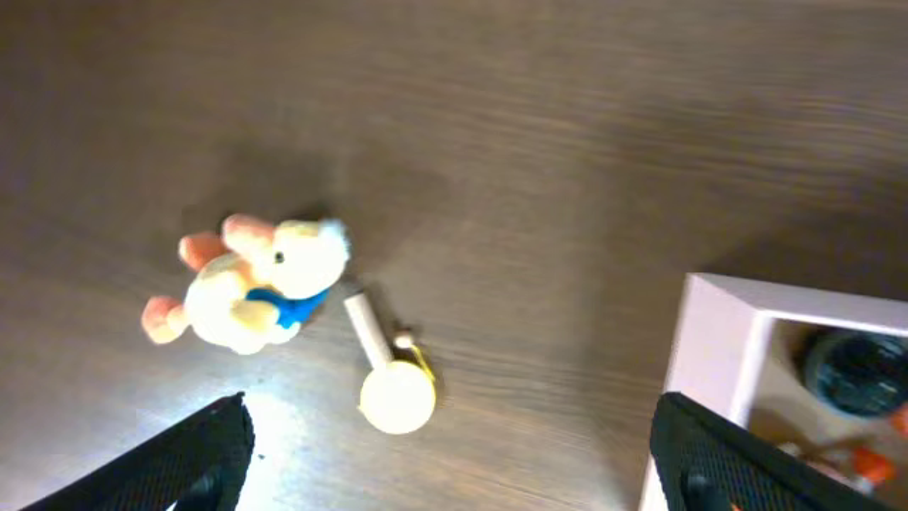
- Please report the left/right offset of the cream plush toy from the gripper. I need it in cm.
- My estimate is 11.3 cm left.
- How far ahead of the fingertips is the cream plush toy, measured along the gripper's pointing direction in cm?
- Looks like 17.8 cm.
